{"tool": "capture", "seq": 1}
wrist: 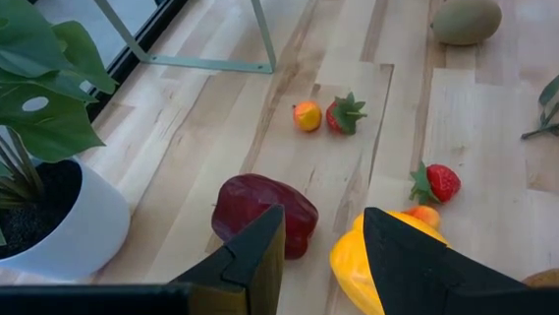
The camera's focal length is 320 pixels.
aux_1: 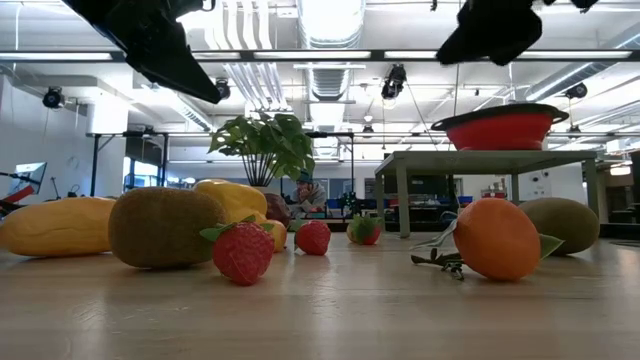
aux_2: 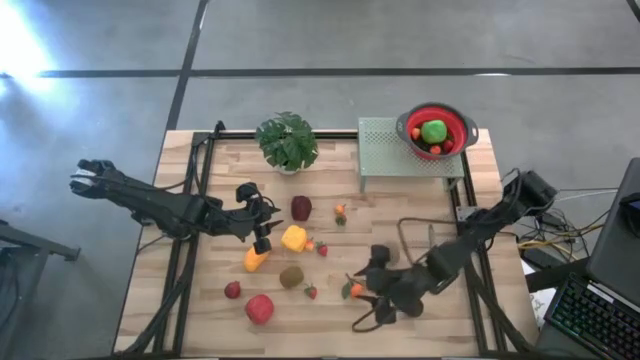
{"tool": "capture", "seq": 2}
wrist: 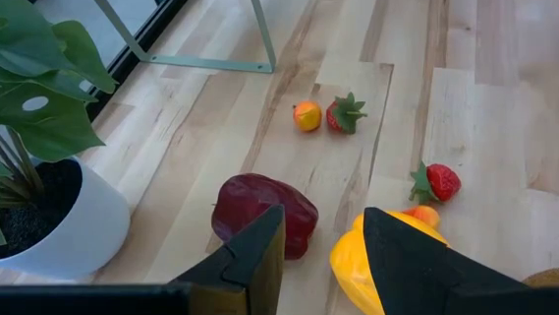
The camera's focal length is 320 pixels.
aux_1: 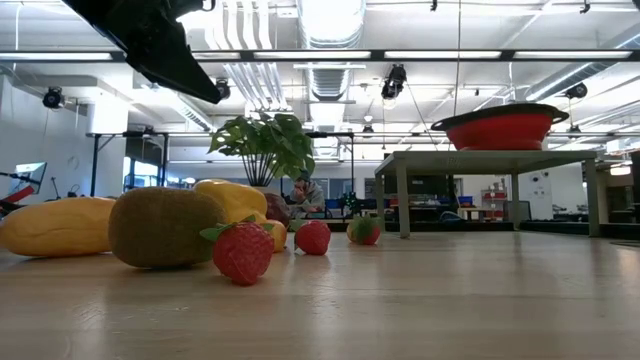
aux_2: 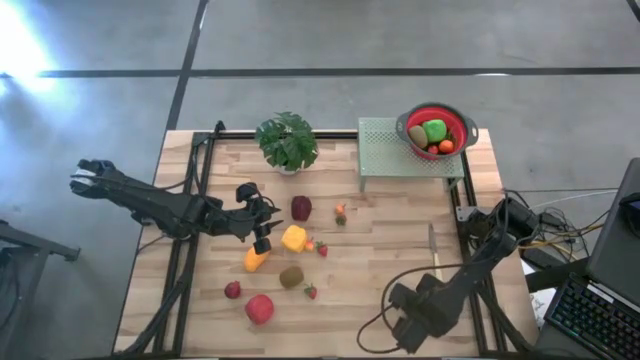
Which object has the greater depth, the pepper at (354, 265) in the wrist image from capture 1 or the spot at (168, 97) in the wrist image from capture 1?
The spot at (168, 97) in the wrist image from capture 1 is more distant.
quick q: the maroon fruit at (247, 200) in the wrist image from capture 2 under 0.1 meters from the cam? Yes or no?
no
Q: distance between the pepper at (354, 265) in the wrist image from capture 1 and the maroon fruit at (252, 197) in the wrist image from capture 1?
Around 0.089 meters, point to point.
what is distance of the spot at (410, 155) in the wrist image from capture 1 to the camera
Depth: 0.302 meters.
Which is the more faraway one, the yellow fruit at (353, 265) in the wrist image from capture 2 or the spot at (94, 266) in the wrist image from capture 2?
The farther one is the spot at (94, 266) in the wrist image from capture 2.
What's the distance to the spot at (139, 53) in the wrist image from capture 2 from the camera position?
I'd say 0.464 meters.
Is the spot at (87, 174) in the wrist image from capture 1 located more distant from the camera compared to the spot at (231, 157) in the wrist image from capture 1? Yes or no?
no
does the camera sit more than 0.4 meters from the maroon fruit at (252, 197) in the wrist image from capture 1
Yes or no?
no
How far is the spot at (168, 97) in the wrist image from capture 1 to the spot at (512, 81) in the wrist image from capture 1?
Roughly 0.403 meters.
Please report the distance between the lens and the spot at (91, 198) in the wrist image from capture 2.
Somewhere near 0.262 meters.
